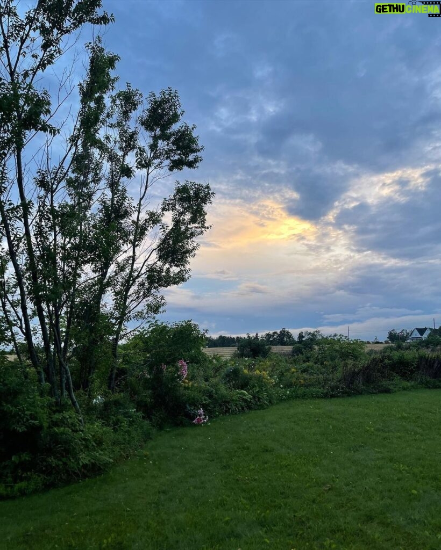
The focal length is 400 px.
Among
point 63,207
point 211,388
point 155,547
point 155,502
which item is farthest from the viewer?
point 211,388

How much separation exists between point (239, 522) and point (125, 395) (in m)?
5.34

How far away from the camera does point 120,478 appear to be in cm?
595

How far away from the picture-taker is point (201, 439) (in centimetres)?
825

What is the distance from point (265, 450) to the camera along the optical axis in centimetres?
712

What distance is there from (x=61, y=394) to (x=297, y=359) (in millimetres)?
12308

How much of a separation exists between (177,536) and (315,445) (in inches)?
152

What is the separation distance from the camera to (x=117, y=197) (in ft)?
29.2

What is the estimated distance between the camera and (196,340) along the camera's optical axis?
31.3ft

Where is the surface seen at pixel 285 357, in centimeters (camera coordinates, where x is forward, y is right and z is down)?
(1788, 291, 373)

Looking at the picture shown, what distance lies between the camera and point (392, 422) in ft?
29.1

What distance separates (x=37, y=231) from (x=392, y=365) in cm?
1377

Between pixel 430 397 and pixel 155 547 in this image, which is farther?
pixel 430 397

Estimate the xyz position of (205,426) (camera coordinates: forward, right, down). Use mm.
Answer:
(9383, -361, 3577)

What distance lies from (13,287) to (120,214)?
3109 millimetres

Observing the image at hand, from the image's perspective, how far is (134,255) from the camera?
31.6 ft

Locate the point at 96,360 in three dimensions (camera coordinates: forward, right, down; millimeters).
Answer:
(8039, -2501, 1730)

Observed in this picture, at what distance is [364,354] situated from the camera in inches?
658

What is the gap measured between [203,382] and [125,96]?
25.9 feet

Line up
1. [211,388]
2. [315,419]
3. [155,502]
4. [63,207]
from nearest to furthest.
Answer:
[155,502]
[63,207]
[315,419]
[211,388]

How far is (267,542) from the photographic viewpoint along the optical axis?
155 inches

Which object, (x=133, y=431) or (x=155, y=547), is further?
(x=133, y=431)

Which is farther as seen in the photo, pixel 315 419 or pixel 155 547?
pixel 315 419
